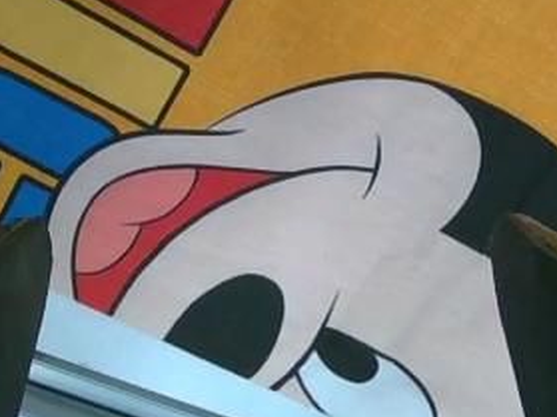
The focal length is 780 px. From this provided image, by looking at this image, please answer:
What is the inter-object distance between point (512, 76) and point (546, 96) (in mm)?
17

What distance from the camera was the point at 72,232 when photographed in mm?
289

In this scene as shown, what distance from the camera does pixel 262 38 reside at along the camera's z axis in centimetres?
27.4

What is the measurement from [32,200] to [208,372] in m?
0.101

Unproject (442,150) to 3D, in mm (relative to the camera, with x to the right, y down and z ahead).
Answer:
(63, -23, 299)

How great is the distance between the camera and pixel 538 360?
5.00 inches

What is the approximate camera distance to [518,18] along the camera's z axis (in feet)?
0.932

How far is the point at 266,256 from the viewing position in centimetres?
30.6

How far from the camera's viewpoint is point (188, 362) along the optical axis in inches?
12.61

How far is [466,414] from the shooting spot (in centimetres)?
34.9

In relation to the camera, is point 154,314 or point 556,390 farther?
point 154,314

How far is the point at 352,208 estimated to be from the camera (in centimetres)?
30.4

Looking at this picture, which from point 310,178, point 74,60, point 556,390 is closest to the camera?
point 556,390

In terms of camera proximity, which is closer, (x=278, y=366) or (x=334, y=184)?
(x=334, y=184)

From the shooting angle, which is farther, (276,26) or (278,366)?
(278,366)

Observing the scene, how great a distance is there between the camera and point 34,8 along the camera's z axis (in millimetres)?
257

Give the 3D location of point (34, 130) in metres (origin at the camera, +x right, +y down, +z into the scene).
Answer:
(-0.086, -0.028, 0.273)

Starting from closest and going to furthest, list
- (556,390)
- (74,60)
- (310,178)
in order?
(556,390)
(74,60)
(310,178)

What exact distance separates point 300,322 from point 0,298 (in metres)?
0.205

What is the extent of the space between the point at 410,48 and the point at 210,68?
0.241 feet

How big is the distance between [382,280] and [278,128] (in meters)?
0.077

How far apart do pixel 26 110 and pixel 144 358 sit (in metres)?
0.110

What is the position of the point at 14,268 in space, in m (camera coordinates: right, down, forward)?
(-0.044, 0.010, 0.130)
